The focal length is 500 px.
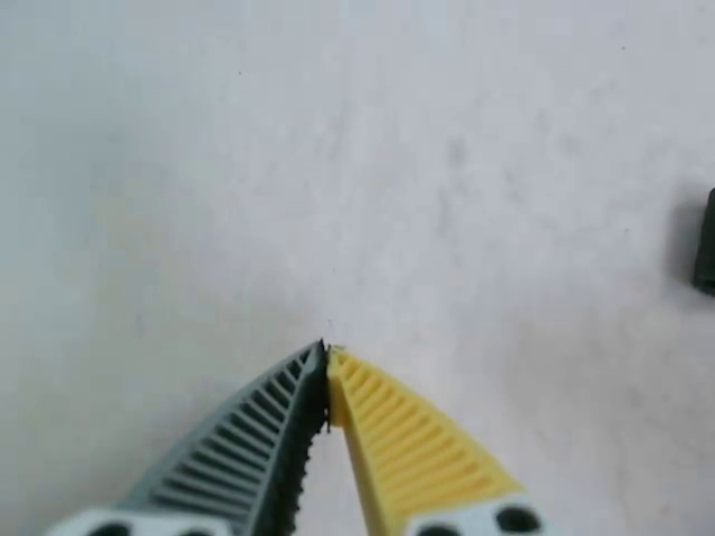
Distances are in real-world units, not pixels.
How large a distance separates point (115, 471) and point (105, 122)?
123 millimetres

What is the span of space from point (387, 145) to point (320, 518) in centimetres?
12.2

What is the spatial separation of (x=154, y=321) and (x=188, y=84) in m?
0.091

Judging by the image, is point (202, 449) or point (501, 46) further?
point (501, 46)

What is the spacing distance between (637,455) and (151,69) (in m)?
0.211

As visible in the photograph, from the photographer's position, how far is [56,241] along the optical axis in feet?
0.574

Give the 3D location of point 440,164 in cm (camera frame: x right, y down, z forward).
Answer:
(2.8, -3.7, 17.5)

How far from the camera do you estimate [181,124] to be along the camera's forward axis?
0.186 meters

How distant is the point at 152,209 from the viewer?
0.176 meters

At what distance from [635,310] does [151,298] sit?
0.505 ft

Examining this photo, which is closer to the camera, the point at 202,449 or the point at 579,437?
the point at 202,449

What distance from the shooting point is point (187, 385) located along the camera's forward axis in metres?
0.158

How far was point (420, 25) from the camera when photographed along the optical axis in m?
0.193

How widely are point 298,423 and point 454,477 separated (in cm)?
3.4

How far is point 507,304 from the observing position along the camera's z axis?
0.159m

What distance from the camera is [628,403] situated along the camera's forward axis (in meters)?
0.149

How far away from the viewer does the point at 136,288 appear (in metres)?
0.168

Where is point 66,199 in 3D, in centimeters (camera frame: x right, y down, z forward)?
(-10.4, -2.5, 18.0)

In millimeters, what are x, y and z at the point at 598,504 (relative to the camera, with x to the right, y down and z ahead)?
(67, 65, 141)

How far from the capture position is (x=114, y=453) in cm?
15.3

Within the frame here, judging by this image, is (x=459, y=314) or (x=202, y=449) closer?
(x=202, y=449)
